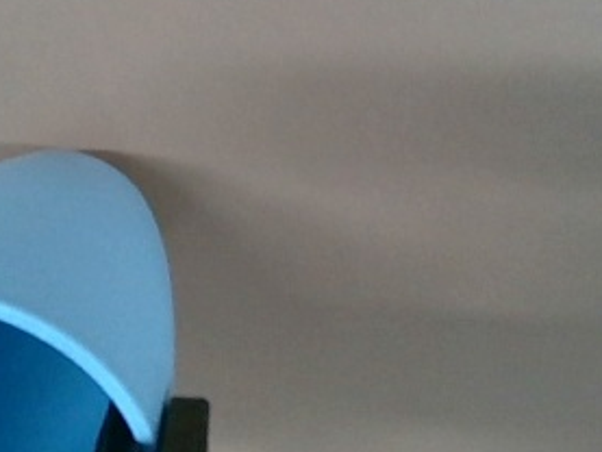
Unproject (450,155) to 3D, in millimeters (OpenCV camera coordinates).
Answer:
(42, -20, 241)

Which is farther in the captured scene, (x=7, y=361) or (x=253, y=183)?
(x=253, y=183)

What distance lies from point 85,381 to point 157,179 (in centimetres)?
5.9

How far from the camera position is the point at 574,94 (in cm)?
23.6

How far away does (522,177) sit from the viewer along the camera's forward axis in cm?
24.4

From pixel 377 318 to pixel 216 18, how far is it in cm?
10.1

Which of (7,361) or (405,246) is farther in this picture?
(405,246)

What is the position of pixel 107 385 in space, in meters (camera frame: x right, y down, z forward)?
(-0.031, 0.025, 0.133)

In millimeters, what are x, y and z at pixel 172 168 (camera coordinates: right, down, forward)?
(-37, -17, 239)

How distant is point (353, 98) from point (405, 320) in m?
0.070

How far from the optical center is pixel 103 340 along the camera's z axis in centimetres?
13.7

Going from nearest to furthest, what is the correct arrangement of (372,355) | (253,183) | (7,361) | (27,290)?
1. (27,290)
2. (7,361)
3. (253,183)
4. (372,355)

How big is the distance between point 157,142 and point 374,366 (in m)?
0.095

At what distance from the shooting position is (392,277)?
25.4 centimetres

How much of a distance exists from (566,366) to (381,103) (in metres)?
0.100

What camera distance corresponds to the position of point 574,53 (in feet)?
0.760

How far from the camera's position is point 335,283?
0.832ft

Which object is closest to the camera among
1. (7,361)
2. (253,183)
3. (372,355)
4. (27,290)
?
(27,290)

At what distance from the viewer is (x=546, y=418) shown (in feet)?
0.897

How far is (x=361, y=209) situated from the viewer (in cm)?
24.6

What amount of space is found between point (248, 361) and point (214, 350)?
11 millimetres

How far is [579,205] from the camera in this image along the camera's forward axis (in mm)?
248

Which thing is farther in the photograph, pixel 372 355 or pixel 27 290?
pixel 372 355
